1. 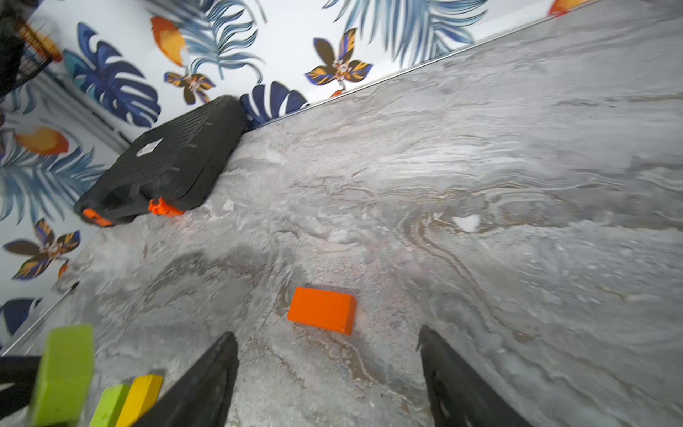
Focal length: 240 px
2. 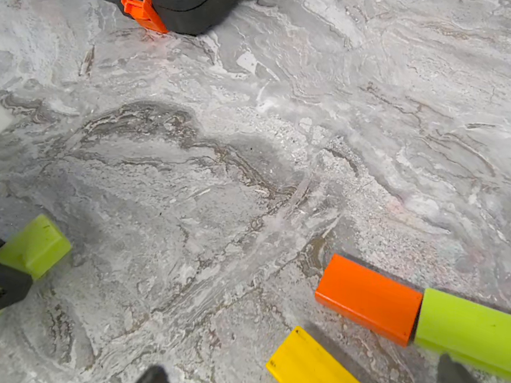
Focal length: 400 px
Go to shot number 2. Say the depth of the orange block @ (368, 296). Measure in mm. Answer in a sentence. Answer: It's 241 millimeters away.
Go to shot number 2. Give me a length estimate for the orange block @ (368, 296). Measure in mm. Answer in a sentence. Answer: It comes to about 61 millimeters.
